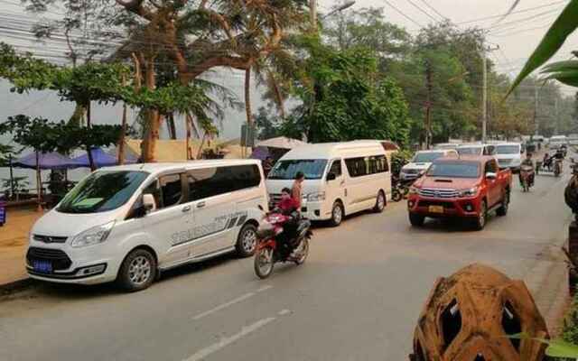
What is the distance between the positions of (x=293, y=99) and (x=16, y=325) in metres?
24.9

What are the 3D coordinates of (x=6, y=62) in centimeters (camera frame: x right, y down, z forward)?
(-627, -262, 1169)

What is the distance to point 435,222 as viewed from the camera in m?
13.5

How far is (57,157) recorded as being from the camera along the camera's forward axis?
19.6m

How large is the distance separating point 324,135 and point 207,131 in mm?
5246

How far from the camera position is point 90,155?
14438mm

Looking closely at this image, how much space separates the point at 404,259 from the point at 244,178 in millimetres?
3301

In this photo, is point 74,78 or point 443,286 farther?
point 74,78

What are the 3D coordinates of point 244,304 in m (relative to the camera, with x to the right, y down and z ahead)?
(-0.57, 1.58, 6.71)

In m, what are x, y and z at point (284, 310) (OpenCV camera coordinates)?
(-0.06, 1.59, 6.39)

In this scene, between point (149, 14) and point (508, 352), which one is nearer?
point (508, 352)

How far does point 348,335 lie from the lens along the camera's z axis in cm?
548

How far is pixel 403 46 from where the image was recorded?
151ft

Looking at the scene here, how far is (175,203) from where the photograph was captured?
836 centimetres

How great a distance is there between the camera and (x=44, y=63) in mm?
12375

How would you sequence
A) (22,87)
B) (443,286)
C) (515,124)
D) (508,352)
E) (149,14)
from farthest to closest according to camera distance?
(515,124) > (149,14) > (22,87) > (443,286) > (508,352)

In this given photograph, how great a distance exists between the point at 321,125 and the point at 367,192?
24.3 ft

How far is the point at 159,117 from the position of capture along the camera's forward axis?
1983 cm

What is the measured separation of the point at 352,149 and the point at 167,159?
37.5 ft

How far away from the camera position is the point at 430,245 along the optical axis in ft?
34.5

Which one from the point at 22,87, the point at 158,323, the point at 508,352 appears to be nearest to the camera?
the point at 508,352

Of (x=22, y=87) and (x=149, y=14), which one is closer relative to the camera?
(x=22, y=87)

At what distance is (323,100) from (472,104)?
37.5m
